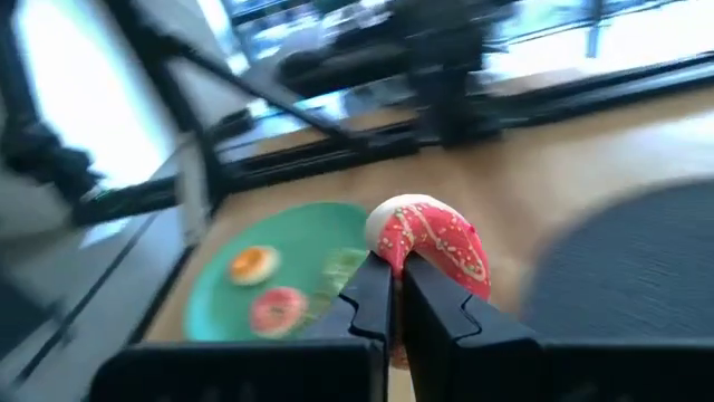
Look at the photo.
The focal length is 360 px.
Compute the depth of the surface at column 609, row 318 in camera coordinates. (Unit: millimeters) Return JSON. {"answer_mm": 246}
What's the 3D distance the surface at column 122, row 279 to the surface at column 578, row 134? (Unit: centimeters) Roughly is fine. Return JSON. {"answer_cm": 212}
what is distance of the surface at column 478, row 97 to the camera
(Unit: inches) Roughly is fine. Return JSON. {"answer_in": 18}
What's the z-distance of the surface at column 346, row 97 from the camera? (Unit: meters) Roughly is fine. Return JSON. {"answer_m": 0.77}
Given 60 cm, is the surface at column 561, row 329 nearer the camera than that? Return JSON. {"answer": true}
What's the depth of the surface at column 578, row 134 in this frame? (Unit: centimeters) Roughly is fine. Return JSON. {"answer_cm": 44}
